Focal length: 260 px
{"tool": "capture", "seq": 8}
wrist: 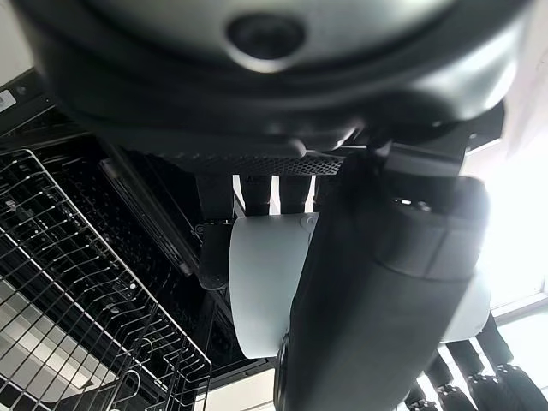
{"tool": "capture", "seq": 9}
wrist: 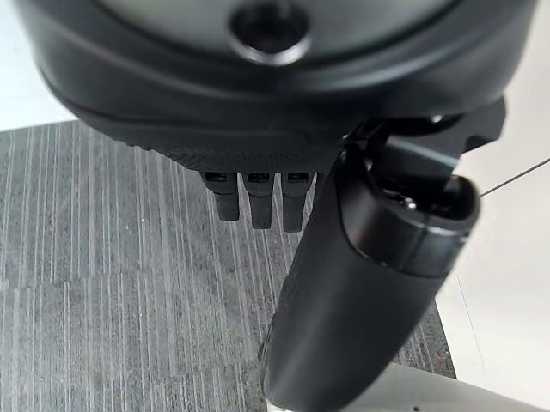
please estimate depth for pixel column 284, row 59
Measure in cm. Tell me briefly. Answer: Estimated at 5.0 cm.
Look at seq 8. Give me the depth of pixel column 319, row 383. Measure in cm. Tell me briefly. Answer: About 7.9 cm.
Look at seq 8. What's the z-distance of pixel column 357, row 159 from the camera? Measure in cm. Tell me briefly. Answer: Estimated at 6.3 cm.
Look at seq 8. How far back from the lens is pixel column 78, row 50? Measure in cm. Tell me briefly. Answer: Close to 4.5 cm.
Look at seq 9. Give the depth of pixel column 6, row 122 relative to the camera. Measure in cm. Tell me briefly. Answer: About 64.1 cm.
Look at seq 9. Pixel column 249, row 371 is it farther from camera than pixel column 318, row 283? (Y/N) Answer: Y
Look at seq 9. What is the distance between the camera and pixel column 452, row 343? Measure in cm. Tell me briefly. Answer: About 53.7 cm from the camera.
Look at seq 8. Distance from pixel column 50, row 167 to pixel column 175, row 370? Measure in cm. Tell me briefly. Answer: About 40.5 cm, straight-line.
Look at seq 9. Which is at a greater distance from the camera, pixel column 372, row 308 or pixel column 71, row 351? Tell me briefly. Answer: Looks like pixel column 71, row 351.
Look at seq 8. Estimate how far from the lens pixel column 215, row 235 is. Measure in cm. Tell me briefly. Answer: 14.1 cm.
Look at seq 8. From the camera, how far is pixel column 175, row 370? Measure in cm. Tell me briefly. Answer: 49.6 cm, roughly.
